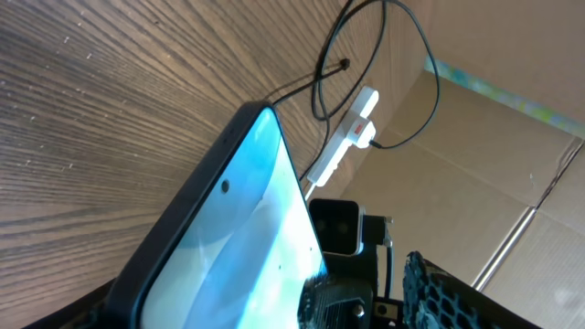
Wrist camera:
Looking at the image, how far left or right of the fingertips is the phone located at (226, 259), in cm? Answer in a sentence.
The lateral offset of the phone located at (226, 259) from the gripper fingertips is 1.7 cm to the left.
